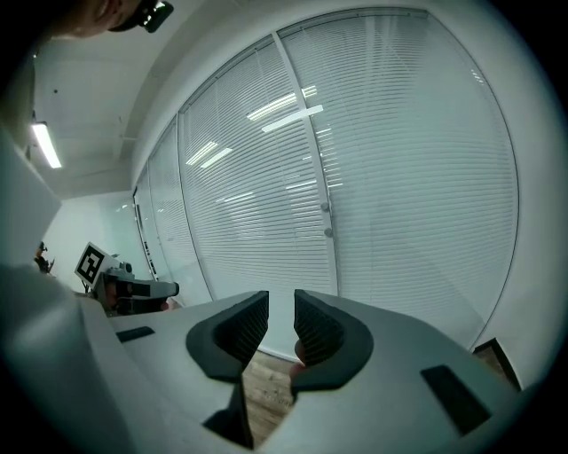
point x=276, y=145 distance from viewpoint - 0.576 m
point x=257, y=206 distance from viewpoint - 0.679 m
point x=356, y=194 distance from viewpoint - 0.478 m
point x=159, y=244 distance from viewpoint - 1.571 m
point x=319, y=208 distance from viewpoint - 0.552 m
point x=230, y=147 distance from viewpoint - 0.690 m
